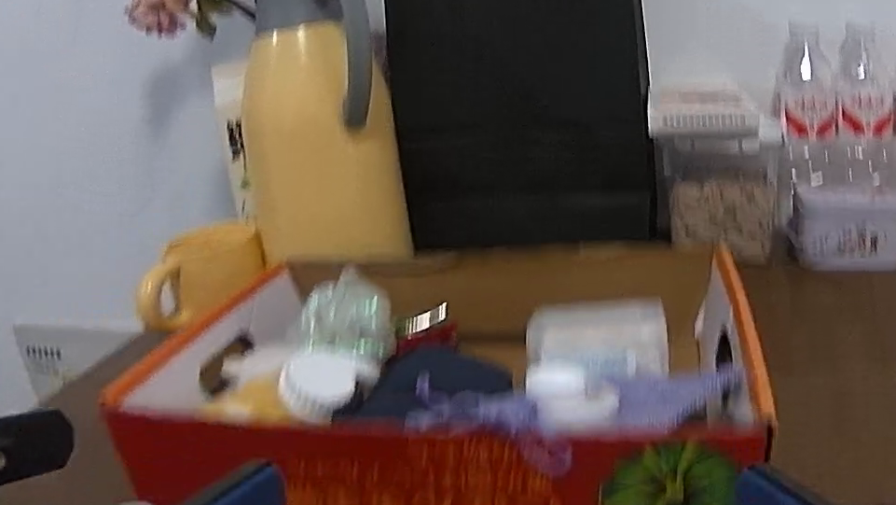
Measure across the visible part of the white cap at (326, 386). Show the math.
Real size ≈ 4.0 cm
Edge pixels: (281, 373), (354, 395)
Size in the image = √((354 − 281)² + (395 − 373)²) = 76 px
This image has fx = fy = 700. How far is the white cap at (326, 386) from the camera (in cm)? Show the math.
Depth = focal length × real size / size in the image = 700 × 4.0 / 76 = 36.8 cm
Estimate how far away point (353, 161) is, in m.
0.57
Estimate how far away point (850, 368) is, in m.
0.42
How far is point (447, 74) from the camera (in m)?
0.66
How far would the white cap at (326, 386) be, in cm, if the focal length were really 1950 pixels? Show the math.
Depth = focal length × real size / size in the image = 1950 × 4.0 / 76 = 102.6 cm
